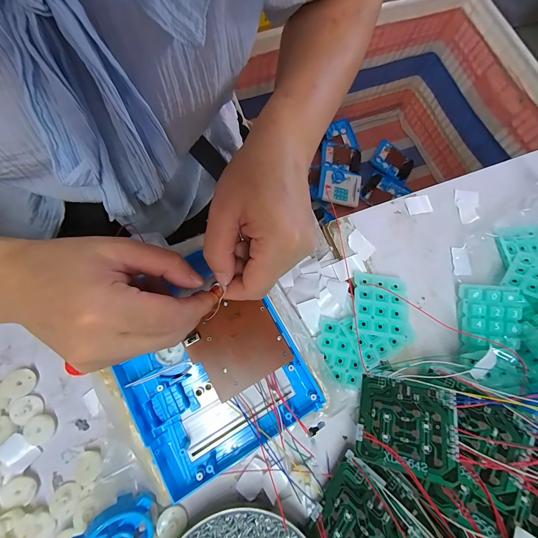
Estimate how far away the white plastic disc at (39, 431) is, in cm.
23.7
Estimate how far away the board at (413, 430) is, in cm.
22.8
